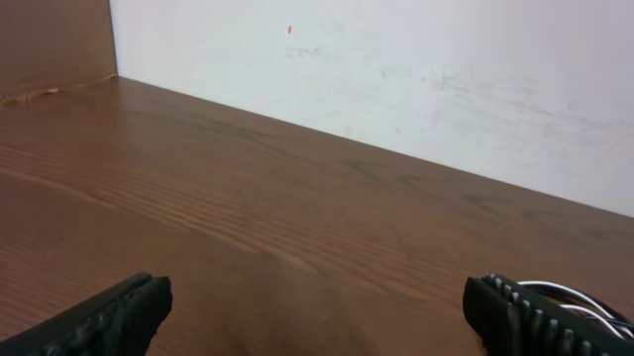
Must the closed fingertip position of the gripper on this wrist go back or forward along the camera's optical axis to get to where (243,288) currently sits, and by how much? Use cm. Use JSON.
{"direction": "forward", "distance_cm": 19.6}

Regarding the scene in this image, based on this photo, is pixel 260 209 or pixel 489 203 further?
pixel 489 203

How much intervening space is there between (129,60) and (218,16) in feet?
0.74

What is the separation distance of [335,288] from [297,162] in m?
0.24

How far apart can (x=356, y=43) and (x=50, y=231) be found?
0.49 m

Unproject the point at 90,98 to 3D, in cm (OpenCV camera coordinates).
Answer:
(-39.8, -13.9, 55.5)

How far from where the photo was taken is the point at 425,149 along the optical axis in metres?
0.61

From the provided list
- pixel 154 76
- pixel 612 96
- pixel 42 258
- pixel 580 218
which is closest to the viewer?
pixel 42 258

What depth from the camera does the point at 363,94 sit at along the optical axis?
58.1 cm

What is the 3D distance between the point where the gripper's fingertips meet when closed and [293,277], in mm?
228

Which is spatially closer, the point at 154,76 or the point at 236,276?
the point at 236,276

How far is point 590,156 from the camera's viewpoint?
0.55 meters

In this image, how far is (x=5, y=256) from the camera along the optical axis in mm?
271

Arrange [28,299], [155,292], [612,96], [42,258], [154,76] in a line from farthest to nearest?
[154,76] → [612,96] → [42,258] → [28,299] → [155,292]

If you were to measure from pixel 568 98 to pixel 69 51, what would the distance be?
846 mm

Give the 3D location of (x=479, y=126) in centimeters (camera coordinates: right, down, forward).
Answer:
(28.3, -9.2, 56.5)

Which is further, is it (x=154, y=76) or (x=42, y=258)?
(x=154, y=76)

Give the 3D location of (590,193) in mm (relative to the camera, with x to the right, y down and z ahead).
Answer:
(495, 27, 580)

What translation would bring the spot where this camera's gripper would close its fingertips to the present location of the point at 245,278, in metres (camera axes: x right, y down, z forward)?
(-0.069, 0.060, 0.206)

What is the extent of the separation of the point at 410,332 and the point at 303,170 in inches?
10.77

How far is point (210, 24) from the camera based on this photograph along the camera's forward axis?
57.8cm

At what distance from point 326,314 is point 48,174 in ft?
1.16

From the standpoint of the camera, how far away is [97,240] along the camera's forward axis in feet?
0.99

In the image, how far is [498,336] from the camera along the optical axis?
0.279ft

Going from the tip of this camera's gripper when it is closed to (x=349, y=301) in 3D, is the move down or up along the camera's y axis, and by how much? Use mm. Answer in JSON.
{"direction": "down", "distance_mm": 82}

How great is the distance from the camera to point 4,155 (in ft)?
1.25

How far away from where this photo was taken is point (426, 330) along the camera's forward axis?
0.955 feet
